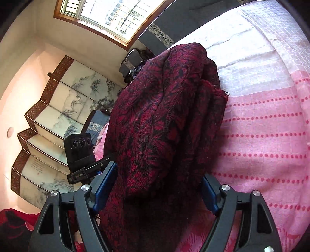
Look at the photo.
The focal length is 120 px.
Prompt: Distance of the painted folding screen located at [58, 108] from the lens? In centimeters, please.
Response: 161.7 cm.

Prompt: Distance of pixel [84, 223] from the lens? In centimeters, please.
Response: 4.0 cm.

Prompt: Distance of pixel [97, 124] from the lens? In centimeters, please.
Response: 163.3 cm.

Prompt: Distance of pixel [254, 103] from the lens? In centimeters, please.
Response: 8.7 cm.

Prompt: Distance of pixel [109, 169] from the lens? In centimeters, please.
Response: 9.7 cm.

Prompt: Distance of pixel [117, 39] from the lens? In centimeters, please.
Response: 132.6 cm.

